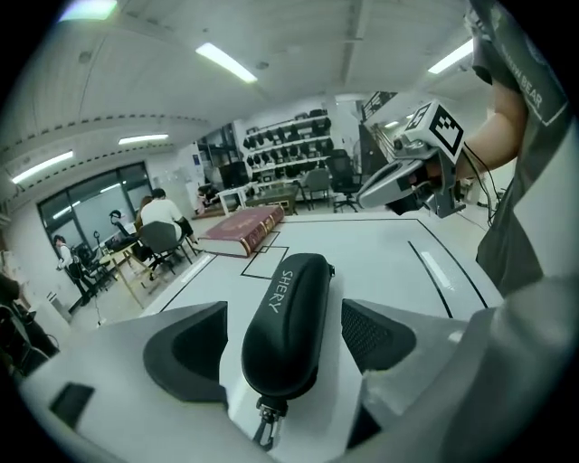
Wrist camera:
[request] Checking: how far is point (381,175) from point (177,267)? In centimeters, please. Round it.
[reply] I get 254 centimeters.
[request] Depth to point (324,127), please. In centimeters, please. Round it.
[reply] Around 231 centimeters.
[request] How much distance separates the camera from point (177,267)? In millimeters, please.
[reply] Roughly 1758 millimeters from the viewpoint.
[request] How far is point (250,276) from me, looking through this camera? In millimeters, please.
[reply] 233 millimeters or so.
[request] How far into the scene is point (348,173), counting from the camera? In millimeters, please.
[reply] Looks like 2404 millimeters.
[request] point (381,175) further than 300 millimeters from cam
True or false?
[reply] false
